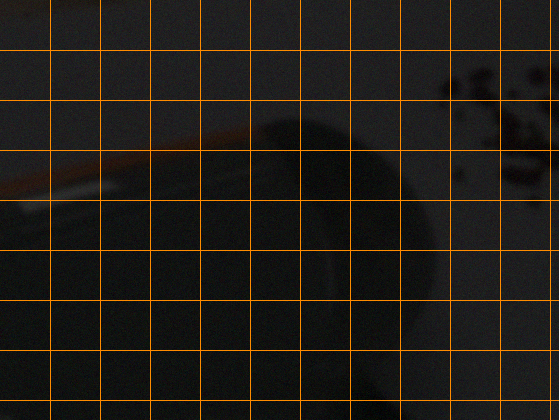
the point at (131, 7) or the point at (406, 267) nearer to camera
The point at (406, 267) is closest.
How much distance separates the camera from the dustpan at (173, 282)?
The camera is 7.8 inches from the dustpan at (173, 282).
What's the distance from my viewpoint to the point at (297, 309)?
I'd estimate 7.8 inches.
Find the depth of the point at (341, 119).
Somewhere near 12.0 inches.
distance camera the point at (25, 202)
Looks like 8.5 inches.
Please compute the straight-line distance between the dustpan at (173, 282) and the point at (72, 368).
That's roughly 1.8 inches.
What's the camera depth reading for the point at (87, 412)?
The camera is 6.0 inches from the point at (87, 412).
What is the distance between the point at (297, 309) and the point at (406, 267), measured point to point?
1.5 inches or so.
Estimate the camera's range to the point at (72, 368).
Roughly 6.4 inches.
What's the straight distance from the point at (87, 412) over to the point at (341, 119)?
Just about 7.6 inches.
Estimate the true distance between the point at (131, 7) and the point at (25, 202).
The distance is about 9.2 inches.
